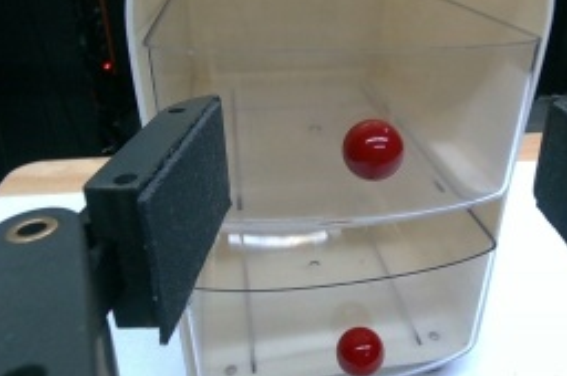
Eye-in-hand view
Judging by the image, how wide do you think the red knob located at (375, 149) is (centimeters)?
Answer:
1.7 centimeters.
